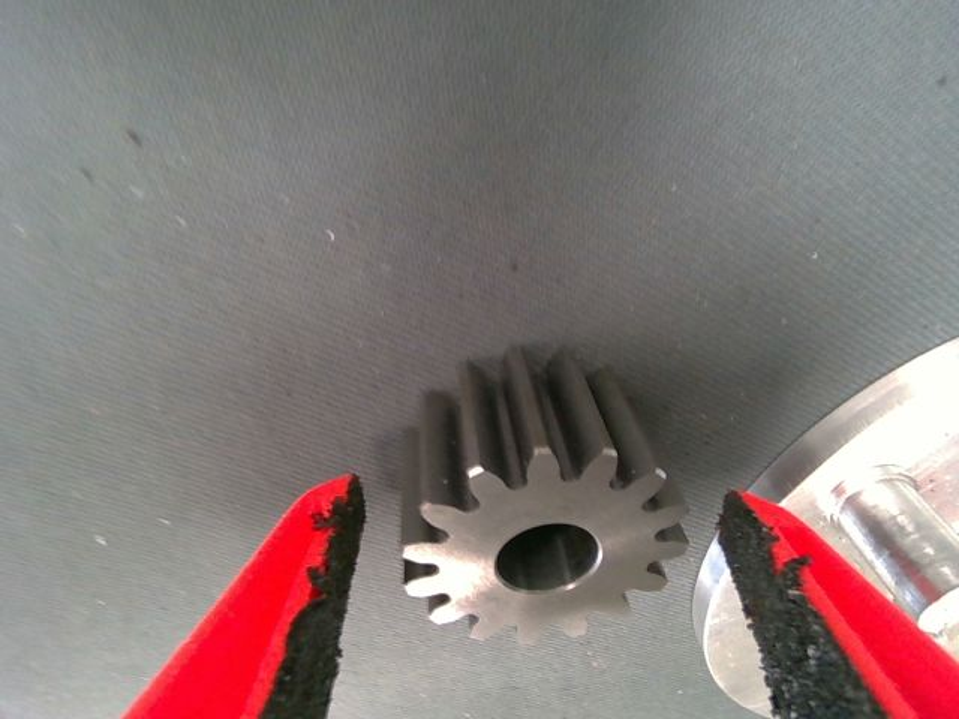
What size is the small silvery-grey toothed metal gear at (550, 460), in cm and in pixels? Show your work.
Actual size ≈ 4.7 cm
Edge pixels: (534, 641), (561, 354)
Size in pixels = √((561 - 534)² + (641 - 354)²) = 288 px
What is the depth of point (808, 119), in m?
0.079
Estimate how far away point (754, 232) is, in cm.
8.7
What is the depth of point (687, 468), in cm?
11.2
